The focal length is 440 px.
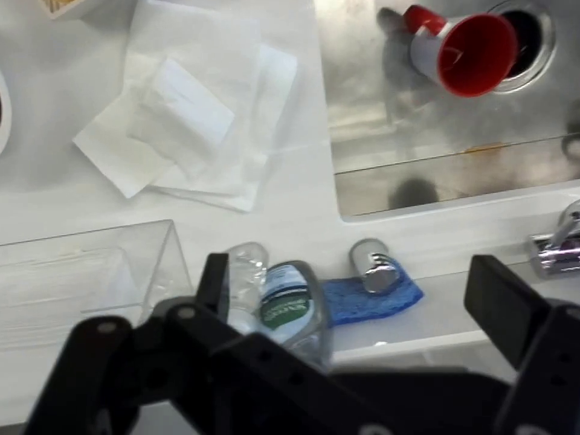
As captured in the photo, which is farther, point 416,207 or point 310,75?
point 416,207

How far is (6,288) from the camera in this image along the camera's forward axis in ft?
1.478

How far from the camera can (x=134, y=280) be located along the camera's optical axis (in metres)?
0.400

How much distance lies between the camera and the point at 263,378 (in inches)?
3.30

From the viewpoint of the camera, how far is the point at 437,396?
9.0 centimetres

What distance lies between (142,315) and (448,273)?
0.378m

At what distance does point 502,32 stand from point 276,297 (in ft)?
1.272

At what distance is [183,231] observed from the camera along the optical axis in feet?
1.623

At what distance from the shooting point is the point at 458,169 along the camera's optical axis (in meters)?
0.692

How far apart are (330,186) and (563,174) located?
42.2 cm

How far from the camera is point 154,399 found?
4.47 inches

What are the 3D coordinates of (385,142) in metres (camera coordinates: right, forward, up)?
(0.141, 0.666, 0.110)

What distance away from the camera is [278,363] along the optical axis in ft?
0.292

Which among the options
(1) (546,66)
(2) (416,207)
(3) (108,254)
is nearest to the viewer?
(3) (108,254)

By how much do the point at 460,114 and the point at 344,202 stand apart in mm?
208

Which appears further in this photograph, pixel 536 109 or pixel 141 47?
pixel 536 109

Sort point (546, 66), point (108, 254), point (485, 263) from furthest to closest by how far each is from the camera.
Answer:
point (546, 66) → point (108, 254) → point (485, 263)

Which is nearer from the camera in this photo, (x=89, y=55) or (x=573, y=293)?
(x=89, y=55)

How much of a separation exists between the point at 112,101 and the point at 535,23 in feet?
1.826

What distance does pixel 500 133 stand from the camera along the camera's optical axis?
2.232ft

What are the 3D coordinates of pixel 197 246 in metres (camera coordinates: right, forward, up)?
(-0.107, 0.504, -0.034)

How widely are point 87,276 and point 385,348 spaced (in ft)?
1.063

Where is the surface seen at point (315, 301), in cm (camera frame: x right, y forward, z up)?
(2.5, 45.9, -8.7)
